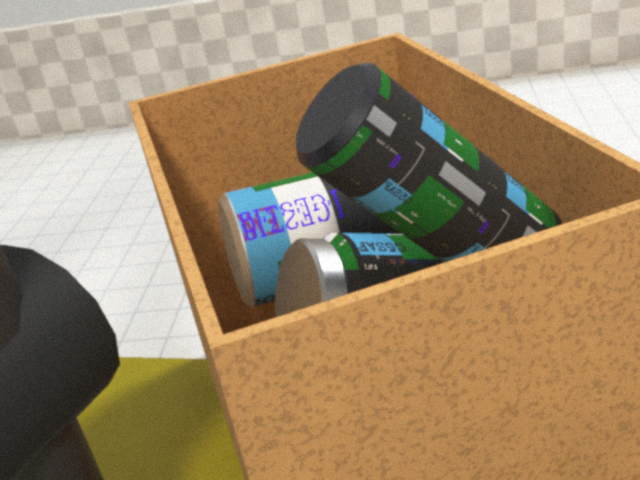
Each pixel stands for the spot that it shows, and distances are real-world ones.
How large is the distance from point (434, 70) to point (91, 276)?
43.5 centimetres

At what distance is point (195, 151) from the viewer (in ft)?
1.79

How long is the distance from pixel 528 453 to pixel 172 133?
12.67 inches

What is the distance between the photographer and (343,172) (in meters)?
0.32

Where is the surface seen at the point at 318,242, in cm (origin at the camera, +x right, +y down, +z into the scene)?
(-0.1, 0.1, 39.6)

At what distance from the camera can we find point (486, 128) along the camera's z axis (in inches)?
17.94

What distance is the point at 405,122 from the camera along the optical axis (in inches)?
12.56

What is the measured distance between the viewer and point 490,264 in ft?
0.96

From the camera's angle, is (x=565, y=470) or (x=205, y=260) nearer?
(x=565, y=470)

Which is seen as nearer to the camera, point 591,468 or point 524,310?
point 524,310

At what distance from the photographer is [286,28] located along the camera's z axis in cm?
104.6

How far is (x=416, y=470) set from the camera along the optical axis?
33.0 centimetres

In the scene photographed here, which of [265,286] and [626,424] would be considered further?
[265,286]

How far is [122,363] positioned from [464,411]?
38.9 centimetres

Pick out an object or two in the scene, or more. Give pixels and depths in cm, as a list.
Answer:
- can (413, 167): 32.3 cm

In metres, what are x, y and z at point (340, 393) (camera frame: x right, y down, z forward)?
(0.008, 0.059, 0.297)

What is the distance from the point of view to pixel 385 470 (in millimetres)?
324

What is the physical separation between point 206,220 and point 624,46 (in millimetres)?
708
